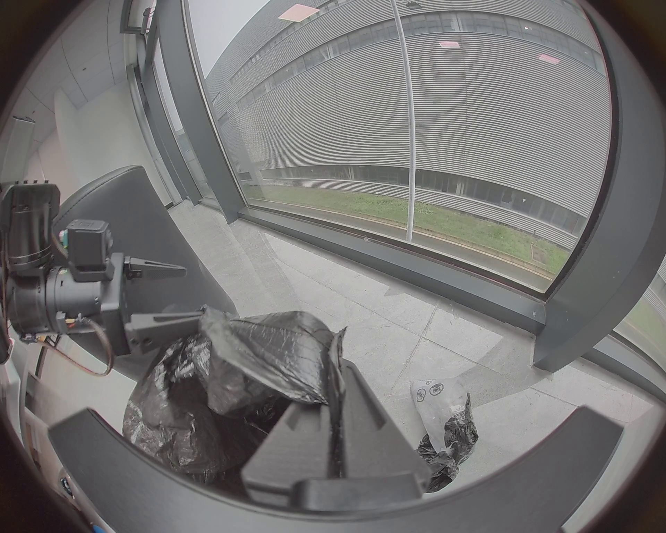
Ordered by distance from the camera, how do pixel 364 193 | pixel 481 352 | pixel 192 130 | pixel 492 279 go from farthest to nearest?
1. pixel 192 130
2. pixel 364 193
3. pixel 492 279
4. pixel 481 352

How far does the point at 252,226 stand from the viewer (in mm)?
890

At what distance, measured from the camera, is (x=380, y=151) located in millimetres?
382

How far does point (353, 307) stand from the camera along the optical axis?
0.430m

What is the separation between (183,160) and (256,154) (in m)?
1.689

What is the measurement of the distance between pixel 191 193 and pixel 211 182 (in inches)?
53.15

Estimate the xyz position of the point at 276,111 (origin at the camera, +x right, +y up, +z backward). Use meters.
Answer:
(-0.181, 0.522, -0.474)

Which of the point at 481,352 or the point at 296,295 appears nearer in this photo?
the point at 481,352

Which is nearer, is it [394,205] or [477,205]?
[477,205]

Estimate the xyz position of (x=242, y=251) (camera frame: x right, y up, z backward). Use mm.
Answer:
(-381, 73, -735)

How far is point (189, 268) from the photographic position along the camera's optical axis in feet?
0.968

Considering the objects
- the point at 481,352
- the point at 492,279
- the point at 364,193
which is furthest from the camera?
the point at 364,193

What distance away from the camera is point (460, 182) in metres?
0.303

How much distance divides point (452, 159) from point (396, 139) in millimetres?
128

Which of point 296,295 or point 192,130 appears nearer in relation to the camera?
point 296,295

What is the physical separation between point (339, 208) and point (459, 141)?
0.395 m

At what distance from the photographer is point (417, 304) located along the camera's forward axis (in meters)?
0.397

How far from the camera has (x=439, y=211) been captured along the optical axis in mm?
373

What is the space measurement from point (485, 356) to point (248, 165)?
3.612ft

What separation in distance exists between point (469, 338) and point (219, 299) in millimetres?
553

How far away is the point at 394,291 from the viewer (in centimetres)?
43.7

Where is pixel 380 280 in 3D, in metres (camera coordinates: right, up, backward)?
(0.130, -0.033, -0.471)

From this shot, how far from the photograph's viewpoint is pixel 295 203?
717mm
